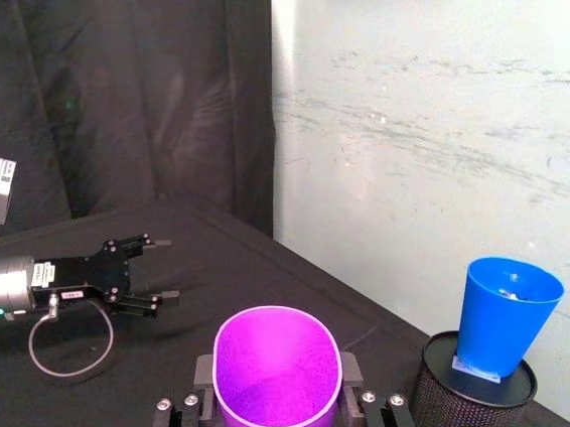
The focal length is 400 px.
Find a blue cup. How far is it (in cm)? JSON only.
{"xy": [504, 311], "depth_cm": 28.0}
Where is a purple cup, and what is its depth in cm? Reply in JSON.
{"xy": [279, 373], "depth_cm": 17.4}
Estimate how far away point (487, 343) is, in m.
0.30
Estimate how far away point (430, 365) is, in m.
0.33
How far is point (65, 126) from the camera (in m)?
0.74
